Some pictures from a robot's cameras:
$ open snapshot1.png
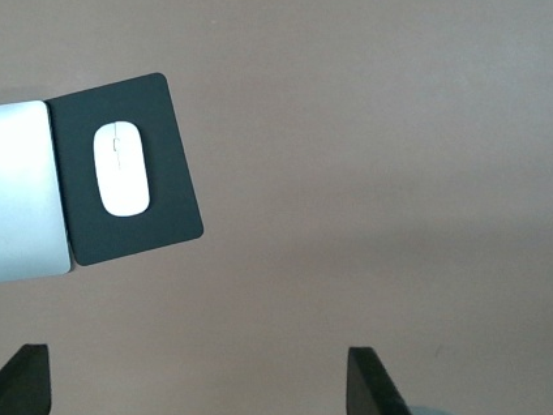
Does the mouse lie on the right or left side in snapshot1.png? left
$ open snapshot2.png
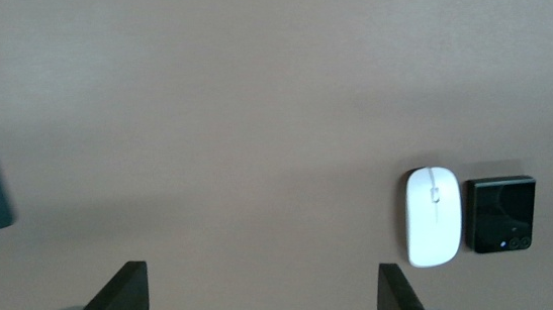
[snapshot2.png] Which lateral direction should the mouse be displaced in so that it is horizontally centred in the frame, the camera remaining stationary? left
